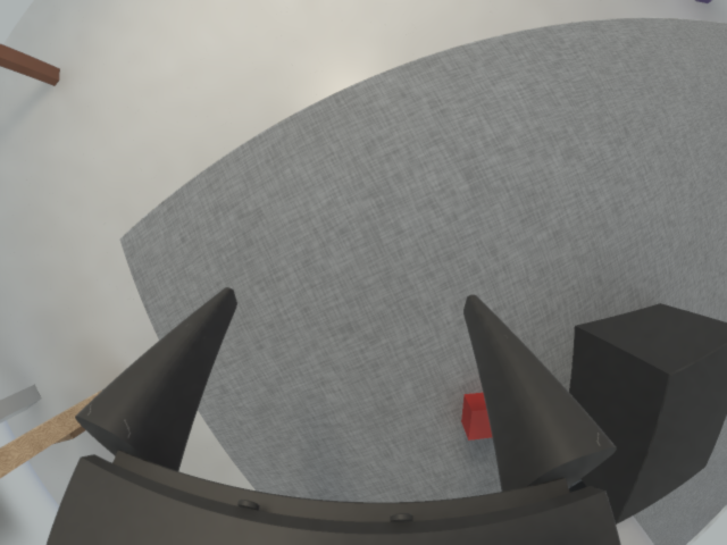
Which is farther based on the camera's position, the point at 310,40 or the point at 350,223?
the point at 310,40

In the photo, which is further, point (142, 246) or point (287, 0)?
point (287, 0)

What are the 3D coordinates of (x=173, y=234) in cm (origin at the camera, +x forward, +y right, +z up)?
(19.1, -13.8, 2.8)

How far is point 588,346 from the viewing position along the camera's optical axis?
0.157 meters

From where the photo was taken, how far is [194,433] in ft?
3.322

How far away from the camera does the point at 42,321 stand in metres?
1.064

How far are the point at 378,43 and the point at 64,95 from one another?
1761 mm

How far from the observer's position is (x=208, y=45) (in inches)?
33.26

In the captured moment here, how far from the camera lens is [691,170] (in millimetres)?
151

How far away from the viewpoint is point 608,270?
170 millimetres

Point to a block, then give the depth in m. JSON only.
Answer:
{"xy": [475, 417], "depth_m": 0.164}

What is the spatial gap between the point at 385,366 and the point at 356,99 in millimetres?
171

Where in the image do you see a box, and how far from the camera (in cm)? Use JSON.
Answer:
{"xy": [650, 397], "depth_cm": 9.5}

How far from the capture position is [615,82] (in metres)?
0.152

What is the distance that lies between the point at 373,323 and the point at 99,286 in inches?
55.29

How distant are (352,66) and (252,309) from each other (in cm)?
93.0

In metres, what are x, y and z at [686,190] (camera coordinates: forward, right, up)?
(0.154, 0.285, 0.073)

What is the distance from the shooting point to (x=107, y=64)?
880 millimetres

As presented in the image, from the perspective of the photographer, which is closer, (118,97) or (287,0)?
(287,0)
